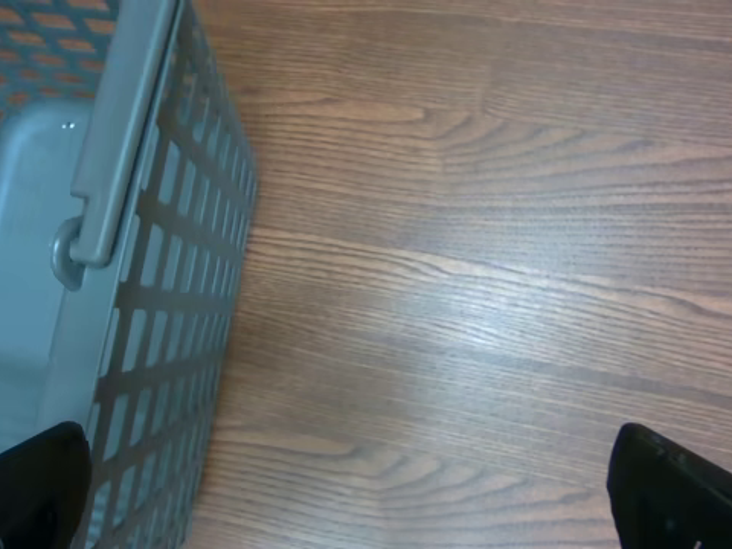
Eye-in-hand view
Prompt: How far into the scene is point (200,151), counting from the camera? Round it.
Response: 0.25 m

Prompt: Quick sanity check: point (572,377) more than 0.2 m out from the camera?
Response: yes

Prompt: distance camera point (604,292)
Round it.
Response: 0.40 m

